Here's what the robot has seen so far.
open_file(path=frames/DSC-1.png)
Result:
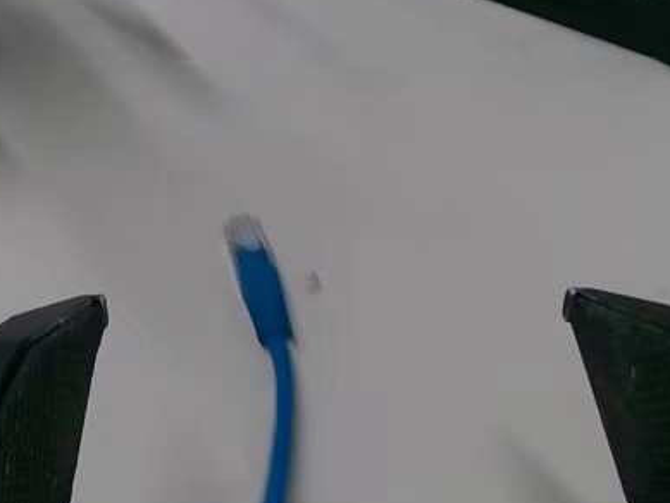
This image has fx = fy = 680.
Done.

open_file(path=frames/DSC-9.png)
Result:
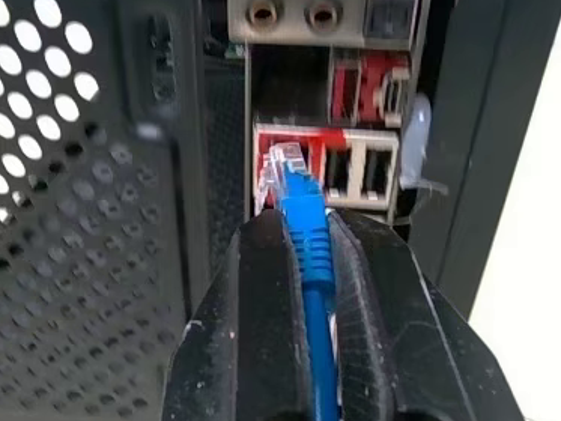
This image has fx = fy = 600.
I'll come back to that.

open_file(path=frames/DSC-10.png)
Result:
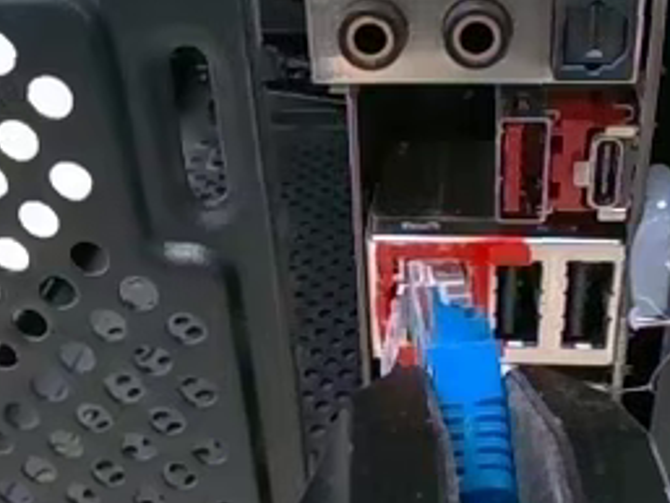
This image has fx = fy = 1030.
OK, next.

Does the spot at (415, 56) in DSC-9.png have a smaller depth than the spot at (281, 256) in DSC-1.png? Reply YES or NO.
YES
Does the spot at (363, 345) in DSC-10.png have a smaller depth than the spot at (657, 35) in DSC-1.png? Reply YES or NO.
YES
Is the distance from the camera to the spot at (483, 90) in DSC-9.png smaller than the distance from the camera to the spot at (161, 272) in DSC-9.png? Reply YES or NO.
YES
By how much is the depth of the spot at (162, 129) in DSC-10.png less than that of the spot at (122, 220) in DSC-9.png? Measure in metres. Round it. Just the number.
0.02
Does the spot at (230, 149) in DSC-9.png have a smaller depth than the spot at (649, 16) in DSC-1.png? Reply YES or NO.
YES
